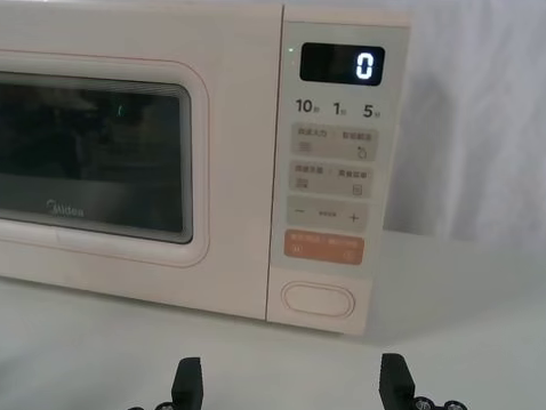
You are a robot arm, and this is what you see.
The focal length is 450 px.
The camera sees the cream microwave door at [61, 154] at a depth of 36 centimetres.
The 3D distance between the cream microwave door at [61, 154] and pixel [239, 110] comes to 15 centimetres.
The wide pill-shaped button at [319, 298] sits 35 centimetres from the camera.
